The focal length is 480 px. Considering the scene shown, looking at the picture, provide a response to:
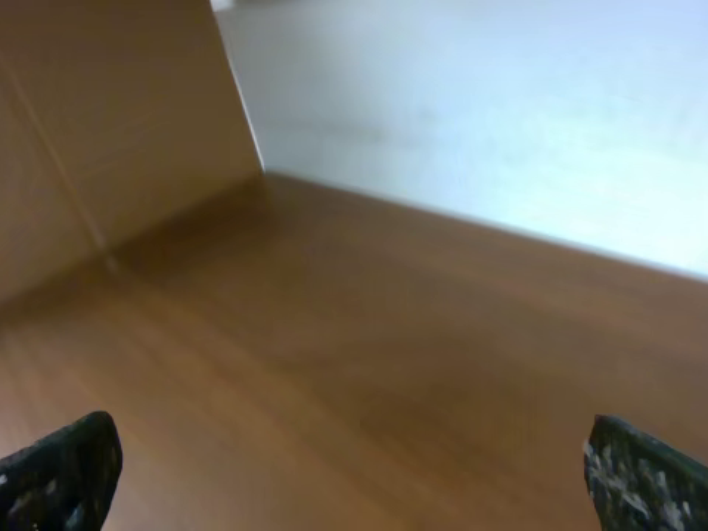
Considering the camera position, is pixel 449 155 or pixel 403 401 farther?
pixel 449 155

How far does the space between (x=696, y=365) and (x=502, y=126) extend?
1.271ft

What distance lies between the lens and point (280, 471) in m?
0.48

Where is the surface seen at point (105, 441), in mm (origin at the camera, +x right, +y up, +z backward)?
(-47, -33, -90)

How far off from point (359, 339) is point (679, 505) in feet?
1.82

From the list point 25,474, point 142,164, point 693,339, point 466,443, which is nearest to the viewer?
point 25,474

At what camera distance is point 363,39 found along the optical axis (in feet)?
2.54

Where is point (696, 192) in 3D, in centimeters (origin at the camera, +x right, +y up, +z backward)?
(40.2, 8.5, -55.4)

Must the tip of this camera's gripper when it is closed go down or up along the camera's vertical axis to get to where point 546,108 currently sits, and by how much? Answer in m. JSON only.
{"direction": "up", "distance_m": 0.242}

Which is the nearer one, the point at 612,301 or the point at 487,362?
the point at 487,362

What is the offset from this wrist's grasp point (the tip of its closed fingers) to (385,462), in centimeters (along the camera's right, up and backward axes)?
(3.1, -15.7, -37.1)

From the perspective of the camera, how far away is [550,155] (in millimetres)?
657

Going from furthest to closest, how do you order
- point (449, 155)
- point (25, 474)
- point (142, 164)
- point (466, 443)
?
point (142, 164) > point (449, 155) > point (466, 443) > point (25, 474)

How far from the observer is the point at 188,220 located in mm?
1015

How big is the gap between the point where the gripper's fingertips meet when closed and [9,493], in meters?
0.06

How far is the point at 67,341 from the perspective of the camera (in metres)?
0.73

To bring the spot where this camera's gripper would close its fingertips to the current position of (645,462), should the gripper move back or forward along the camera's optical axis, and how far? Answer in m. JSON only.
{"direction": "back", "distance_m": 0.019}

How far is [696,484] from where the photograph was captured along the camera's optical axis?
6.5 cm

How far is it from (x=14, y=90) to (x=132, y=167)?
0.23 meters

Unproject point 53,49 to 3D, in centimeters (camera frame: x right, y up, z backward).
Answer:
(-51.6, 37.2, -81.8)

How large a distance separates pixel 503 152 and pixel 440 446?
0.44 metres

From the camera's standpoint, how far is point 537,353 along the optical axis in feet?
1.79

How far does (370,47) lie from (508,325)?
494 mm

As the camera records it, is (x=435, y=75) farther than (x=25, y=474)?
Yes

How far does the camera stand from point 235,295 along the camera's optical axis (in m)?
0.75

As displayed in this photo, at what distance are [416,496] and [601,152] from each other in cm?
47.2

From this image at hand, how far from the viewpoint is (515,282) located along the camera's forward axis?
25.91 inches
